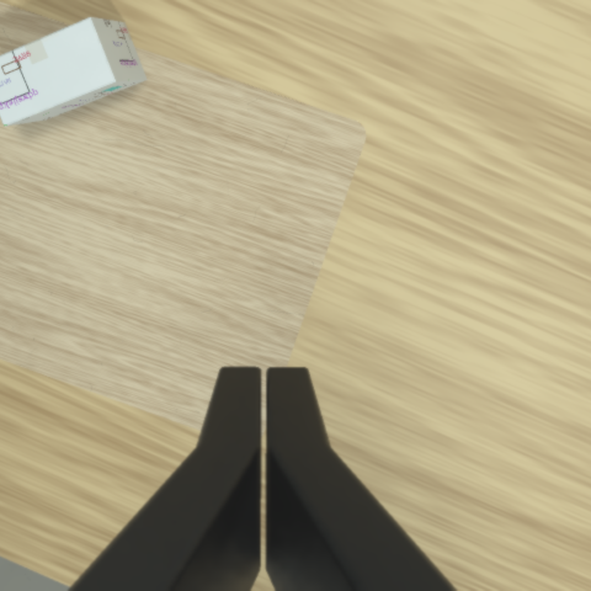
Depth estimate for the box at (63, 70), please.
37.2 cm
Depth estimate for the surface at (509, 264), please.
42.0 cm
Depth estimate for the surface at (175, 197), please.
43.7 cm
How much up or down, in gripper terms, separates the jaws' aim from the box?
2.6 cm up
